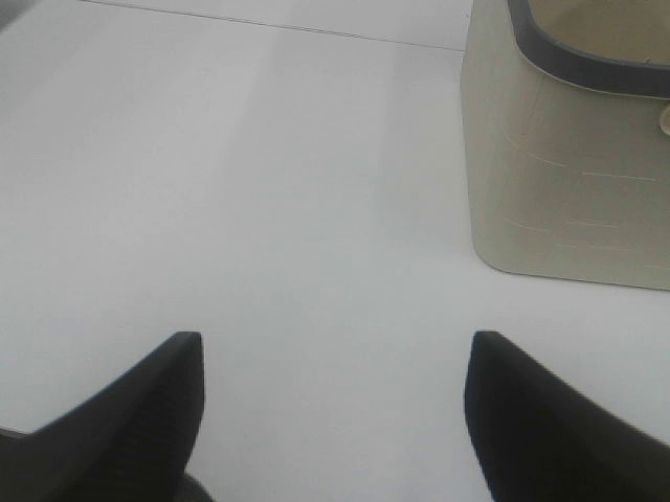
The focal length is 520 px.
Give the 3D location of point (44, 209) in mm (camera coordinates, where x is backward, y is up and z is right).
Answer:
(-469, 21, -258)

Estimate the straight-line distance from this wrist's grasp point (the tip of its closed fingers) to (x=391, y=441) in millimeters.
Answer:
253

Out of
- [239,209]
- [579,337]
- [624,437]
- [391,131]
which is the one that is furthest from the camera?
[391,131]

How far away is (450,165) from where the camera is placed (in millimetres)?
530

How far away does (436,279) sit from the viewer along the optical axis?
1.429 ft

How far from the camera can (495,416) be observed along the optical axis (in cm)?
10.4

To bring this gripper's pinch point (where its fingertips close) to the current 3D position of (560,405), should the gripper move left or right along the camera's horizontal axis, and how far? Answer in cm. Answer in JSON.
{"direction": "right", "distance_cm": 3.6}

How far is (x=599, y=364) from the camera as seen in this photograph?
0.390 meters

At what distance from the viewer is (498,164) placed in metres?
0.385

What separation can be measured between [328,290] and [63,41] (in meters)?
0.491

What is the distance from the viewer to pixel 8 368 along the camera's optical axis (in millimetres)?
371

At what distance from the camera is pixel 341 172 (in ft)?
1.698

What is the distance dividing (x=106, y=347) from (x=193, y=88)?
32.8cm

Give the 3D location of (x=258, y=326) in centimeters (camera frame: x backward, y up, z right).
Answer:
(-40.0, -7.2, -5.9)

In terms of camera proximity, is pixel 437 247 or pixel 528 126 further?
pixel 437 247

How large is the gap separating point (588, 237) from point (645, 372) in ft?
0.347

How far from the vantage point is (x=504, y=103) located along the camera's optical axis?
0.369 metres

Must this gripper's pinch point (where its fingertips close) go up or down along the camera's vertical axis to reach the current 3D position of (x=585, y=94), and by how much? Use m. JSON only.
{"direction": "up", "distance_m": 0.111}

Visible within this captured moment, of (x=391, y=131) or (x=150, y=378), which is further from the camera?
(x=391, y=131)

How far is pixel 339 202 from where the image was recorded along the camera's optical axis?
0.490 m

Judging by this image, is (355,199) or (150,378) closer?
(150,378)

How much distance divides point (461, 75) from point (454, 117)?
0.074 metres

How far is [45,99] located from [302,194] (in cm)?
31.2

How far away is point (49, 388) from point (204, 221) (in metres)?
0.176

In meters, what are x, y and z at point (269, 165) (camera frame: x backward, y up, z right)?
(-0.519, 0.067, -0.065)

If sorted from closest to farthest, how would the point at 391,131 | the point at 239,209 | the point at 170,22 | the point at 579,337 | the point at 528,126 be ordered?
the point at 528,126
the point at 579,337
the point at 239,209
the point at 391,131
the point at 170,22

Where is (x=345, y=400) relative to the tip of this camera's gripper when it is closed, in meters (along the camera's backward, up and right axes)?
(-0.244, -0.085, 0.007)
